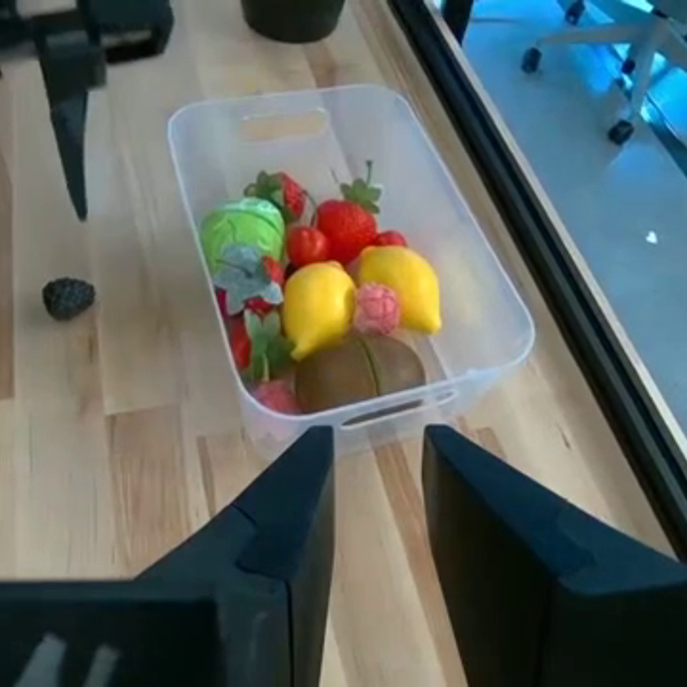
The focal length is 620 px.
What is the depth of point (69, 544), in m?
0.29
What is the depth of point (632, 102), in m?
1.89
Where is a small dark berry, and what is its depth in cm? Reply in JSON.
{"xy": [69, 294], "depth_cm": 33.6}
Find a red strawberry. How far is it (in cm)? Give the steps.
Location: (275, 187)
Edges: (257, 178), (305, 209)
Size in the image = sqrt((305 - 257)^2 + (209 - 178)^2) = 57 px
Real size ≈ 3.4 cm
Depth = focal length * real size / size in the image = 620 * 3.4 / 57 = 37.0 cm
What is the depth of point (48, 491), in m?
0.30
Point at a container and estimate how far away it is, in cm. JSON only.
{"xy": [310, 134], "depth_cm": 39.3}
